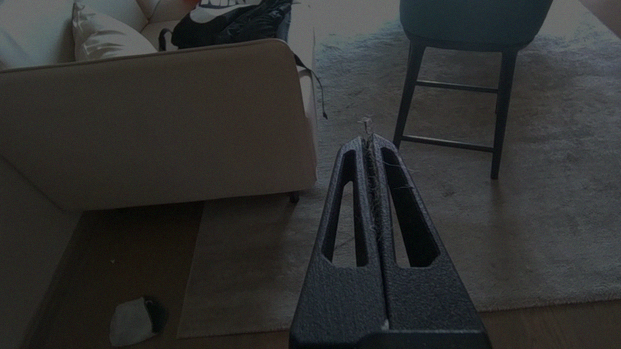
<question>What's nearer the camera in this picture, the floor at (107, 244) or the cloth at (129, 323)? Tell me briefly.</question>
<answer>The cloth, by the look of it.</answer>
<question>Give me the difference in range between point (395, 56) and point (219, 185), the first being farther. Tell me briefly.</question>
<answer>Just about 0.66 metres.</answer>
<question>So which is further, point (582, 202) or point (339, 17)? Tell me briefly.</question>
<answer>point (339, 17)</answer>
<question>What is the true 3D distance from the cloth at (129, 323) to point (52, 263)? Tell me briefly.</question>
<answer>I get 0.34 metres.</answer>
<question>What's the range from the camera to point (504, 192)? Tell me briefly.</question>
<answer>1.26 metres from the camera.</answer>
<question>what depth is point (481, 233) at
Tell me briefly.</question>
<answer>It's 1.18 metres away.</answer>
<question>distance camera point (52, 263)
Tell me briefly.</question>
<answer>Somewhere near 1.23 metres.</answer>
